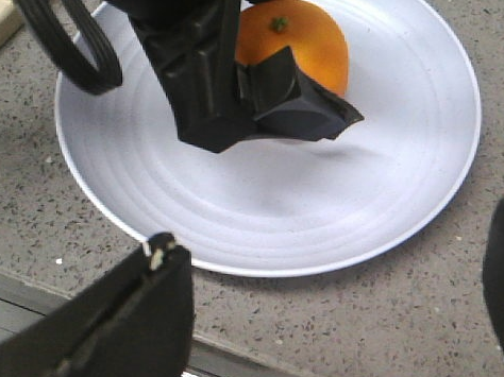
Pretend the robot grabs the plate @ <265, 208> and brings it to the wooden cutting board @ <4, 20>. Does the gripper carry it left or right in the frame? -> Left
In the frame, which way do you look from the wooden cutting board @ <4, 20> to find the plate @ <265, 208>: down or up? -> Down
In camera terms, the target is the plate @ <265, 208>: what left/right, up/down and forward/back move should the orange @ <276, 23> make to get there? Round it. -> Left 1 centimeter; down 9 centimeters; forward 1 centimeter
